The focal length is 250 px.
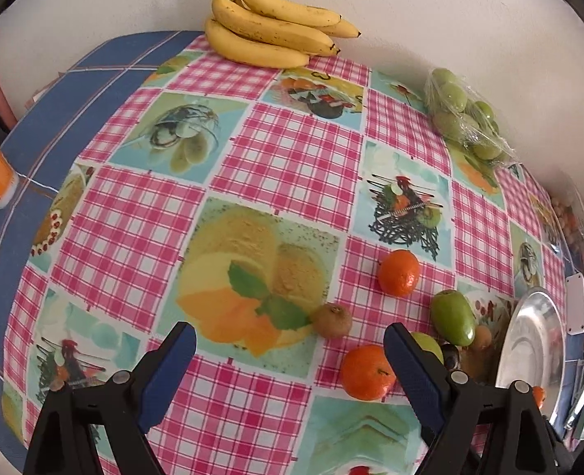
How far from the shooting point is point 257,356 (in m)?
0.160

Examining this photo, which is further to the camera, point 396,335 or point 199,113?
point 199,113

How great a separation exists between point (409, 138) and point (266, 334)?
0.276 m

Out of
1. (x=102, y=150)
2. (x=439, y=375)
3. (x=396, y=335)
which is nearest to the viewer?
(x=439, y=375)

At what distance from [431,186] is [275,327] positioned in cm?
22.3

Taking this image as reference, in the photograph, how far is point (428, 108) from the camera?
29.9cm

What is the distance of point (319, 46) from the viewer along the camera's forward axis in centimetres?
25.1

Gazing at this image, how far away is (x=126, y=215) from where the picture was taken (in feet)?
0.594

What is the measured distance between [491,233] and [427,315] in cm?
16.1

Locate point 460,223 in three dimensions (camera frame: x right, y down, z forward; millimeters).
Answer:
(190, -19, 239)

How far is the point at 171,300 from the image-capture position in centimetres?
16.3

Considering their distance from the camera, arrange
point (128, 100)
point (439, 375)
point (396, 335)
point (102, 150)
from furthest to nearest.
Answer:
point (128, 100)
point (102, 150)
point (396, 335)
point (439, 375)

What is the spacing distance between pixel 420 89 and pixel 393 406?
464mm

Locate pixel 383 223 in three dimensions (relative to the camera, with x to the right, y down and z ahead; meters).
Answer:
(0.083, -0.013, 0.219)

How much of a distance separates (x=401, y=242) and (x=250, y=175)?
0.481 ft

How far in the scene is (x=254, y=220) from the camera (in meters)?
0.197

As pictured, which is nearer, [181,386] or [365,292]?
[181,386]

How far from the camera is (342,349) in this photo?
0.171 meters

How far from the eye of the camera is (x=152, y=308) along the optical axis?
0.158 m

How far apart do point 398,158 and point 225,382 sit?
0.271 m

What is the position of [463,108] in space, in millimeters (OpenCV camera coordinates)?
(235, -182, 255)

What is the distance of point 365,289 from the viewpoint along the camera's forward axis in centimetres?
19.2
